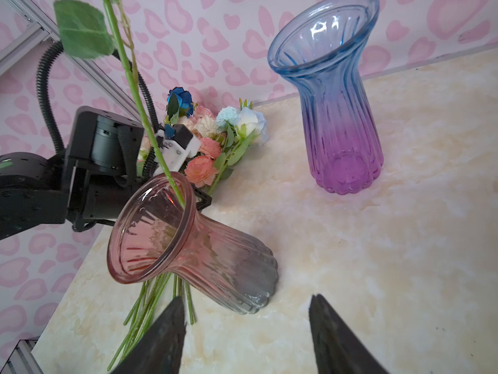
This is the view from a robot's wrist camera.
Suppose you tipped the photo onto its side so its top edge faced right. Which of the pink vase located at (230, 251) or the peach-pink bloom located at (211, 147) would sit nearer the left edge? -> the pink vase
A scan reads the image's pixels row by row starting from the top. Which does it reach first, the pink vase or the peach-pink rose located at (201, 173)? -> the peach-pink rose
Which direction, right or left, would the peach-pink bloom travel in this view if relocated to the gripper's other side? -> right
